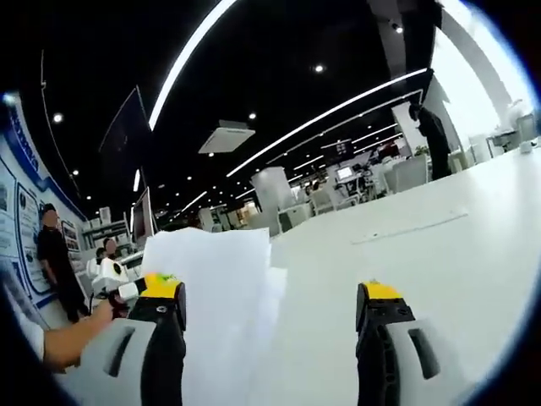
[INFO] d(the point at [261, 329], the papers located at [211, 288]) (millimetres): 91
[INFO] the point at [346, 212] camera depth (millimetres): 834
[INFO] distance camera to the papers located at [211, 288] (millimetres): 222
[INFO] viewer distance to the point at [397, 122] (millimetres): 3959
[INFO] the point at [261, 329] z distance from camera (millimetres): 181
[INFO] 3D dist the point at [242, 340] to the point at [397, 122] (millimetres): 6068
